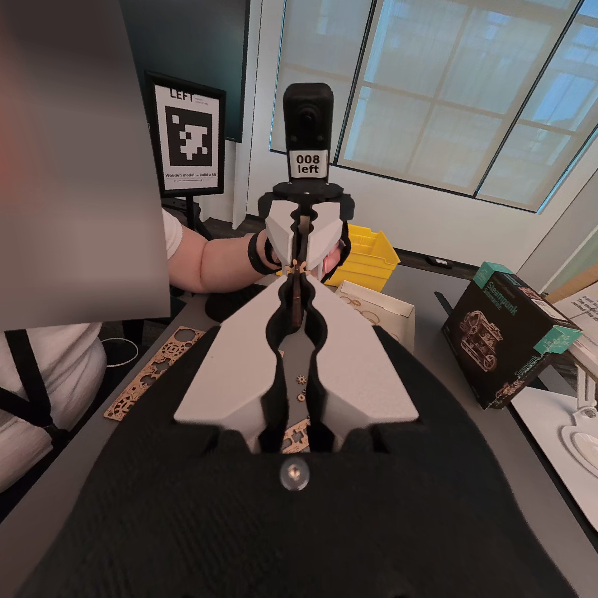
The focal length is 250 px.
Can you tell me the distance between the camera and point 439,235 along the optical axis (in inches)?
114.07

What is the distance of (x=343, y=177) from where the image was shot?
2670 mm

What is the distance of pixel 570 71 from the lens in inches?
84.27

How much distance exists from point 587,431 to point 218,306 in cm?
63.5

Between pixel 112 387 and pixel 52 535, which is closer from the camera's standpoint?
pixel 52 535

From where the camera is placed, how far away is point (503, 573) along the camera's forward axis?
0.127 feet

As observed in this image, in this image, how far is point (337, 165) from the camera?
2663mm

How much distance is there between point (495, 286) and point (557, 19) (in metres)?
3.197

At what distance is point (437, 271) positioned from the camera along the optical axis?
9.039 feet

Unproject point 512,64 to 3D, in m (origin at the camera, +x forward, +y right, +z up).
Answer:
(2.150, 1.832, 2.014)

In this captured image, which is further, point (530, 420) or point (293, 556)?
point (530, 420)

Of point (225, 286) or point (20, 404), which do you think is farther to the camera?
point (225, 286)

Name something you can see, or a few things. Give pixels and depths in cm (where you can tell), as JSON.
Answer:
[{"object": "dark wooden strip", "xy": [296, 307], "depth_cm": 13.7}, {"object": "small gear", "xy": [295, 268]}]

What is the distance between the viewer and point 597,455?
14.06 inches

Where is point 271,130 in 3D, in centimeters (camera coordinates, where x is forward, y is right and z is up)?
(250.6, -27.8, 167.9)

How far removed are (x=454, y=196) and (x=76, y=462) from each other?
332.2 centimetres

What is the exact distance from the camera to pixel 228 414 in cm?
6.5

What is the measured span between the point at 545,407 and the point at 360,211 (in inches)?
105.89
